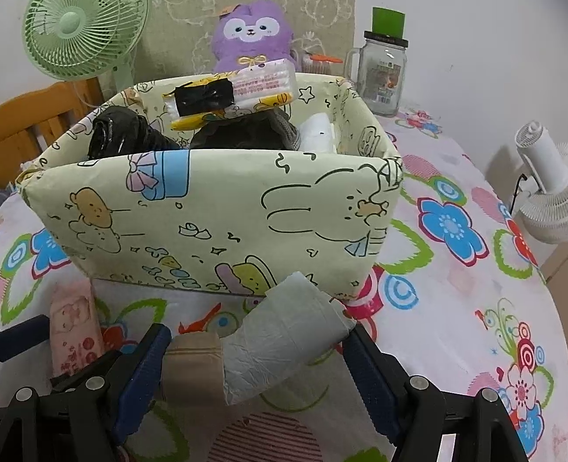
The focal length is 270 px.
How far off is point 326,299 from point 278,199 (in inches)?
1.78

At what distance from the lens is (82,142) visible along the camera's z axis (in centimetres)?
14.2

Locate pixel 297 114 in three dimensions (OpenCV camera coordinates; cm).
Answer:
(1.3, -9.9, 21.5)

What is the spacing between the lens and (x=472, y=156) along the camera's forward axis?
0.567 m

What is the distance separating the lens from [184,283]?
0.489 feet

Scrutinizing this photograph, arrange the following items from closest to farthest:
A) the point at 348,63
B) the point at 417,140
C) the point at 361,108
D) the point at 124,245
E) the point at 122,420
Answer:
the point at 122,420, the point at 124,245, the point at 361,108, the point at 417,140, the point at 348,63

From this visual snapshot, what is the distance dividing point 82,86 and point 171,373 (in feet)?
2.106

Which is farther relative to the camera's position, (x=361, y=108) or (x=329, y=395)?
(x=361, y=108)

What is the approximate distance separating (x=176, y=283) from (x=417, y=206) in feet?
0.707

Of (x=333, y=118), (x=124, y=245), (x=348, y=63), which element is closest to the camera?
(x=124, y=245)

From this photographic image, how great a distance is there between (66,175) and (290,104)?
177 millimetres

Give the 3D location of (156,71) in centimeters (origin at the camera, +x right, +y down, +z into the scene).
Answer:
(-26.2, -35.5, 46.1)

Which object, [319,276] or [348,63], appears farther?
[348,63]

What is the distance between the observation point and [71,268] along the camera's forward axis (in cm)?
16.8

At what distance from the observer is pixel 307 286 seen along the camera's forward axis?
0.374ft

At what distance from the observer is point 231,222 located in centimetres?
11.0

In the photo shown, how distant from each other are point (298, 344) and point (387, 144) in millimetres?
90

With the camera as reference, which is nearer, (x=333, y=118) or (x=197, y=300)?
(x=197, y=300)

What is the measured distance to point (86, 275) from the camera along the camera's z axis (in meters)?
0.155

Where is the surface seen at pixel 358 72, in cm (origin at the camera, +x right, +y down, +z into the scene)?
(12.8, -26.4, 38.1)

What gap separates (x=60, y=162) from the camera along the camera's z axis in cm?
12.3

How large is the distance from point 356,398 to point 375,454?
0.114ft

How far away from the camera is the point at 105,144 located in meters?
0.131
